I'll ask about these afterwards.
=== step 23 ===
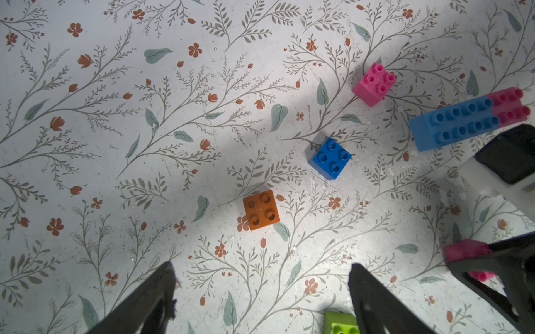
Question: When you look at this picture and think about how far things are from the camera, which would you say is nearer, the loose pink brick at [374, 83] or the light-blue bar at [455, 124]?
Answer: light-blue bar

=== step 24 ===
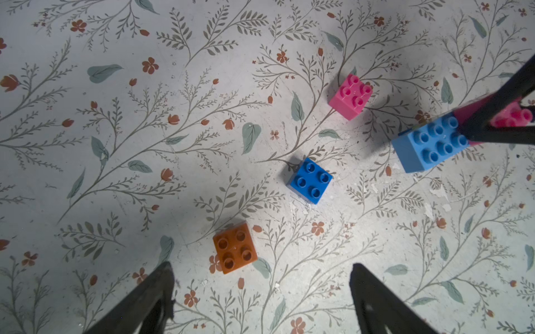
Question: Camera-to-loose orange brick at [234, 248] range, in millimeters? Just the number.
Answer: 163

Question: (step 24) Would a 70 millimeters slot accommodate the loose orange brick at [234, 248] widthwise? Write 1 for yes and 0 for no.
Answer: 1

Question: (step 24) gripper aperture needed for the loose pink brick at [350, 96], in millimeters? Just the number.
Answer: 32

